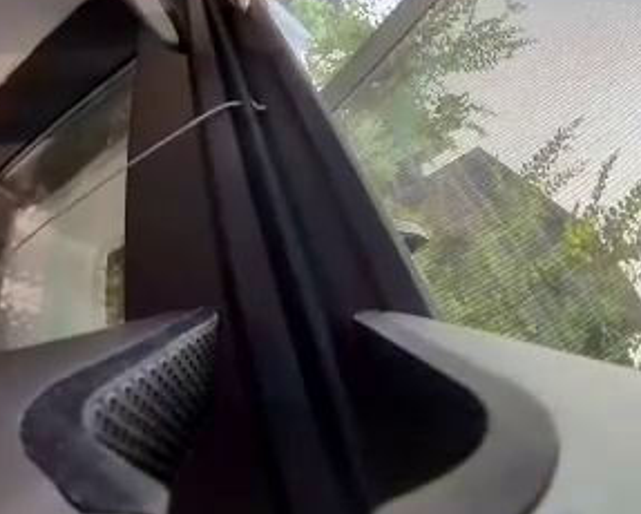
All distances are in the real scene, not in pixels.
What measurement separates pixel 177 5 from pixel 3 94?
496mm

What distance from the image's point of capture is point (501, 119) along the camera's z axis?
0.419 meters

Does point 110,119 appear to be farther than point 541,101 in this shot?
Yes

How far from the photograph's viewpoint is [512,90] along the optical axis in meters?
0.404

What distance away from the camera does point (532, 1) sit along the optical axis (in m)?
0.364

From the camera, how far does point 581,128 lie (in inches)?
13.82

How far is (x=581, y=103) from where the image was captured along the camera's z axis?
346mm

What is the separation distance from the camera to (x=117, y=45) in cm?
40.0

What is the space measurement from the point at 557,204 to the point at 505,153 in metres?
0.095

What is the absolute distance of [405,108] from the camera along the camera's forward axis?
20.50 inches

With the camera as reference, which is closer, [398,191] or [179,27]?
[179,27]

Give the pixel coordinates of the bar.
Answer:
[251, 177]

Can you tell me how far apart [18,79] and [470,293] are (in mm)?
762

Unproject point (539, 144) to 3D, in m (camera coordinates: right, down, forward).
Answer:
(0.286, -0.127, 0.388)

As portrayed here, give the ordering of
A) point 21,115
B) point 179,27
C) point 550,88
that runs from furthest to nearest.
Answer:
1. point 21,115
2. point 550,88
3. point 179,27

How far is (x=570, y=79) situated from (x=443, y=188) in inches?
9.04

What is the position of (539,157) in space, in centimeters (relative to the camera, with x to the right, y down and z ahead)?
(28.3, -11.0, 39.0)

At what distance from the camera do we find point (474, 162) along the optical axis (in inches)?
17.65
